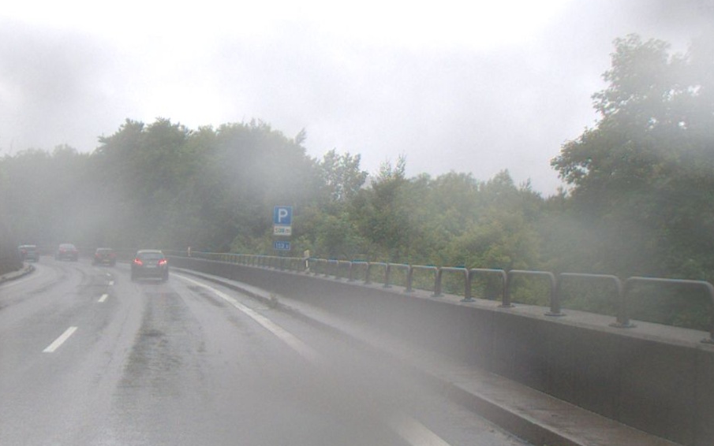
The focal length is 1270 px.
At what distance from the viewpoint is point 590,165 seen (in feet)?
115

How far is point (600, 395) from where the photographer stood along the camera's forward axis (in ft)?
36.7

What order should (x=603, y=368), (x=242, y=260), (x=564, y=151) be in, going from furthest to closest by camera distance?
(x=242, y=260) > (x=564, y=151) > (x=603, y=368)

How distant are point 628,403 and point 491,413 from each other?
176cm

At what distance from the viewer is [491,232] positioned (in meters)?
77.3

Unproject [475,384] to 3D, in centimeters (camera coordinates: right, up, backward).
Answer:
(116, -154, -1285)

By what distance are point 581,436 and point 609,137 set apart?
24.5m

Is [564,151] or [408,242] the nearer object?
[564,151]

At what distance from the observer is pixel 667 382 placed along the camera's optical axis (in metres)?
9.74

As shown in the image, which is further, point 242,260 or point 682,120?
point 242,260

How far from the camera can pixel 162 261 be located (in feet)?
195

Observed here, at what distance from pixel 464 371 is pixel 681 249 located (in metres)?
20.5

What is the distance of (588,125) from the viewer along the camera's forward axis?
36543mm

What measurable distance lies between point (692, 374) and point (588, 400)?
214cm

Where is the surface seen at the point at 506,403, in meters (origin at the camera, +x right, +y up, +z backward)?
(1.33, -1.56, -11.64)

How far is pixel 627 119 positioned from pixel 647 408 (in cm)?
2419

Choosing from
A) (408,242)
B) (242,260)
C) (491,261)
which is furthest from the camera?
(491,261)

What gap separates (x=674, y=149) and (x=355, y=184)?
46.8 m

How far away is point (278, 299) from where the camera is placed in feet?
112

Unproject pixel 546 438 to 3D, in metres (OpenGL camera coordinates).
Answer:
(1.46, -1.60, -10.12)

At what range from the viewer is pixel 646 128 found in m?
33.2

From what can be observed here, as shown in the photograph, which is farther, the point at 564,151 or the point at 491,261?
the point at 491,261

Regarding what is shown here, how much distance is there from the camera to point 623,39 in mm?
34445
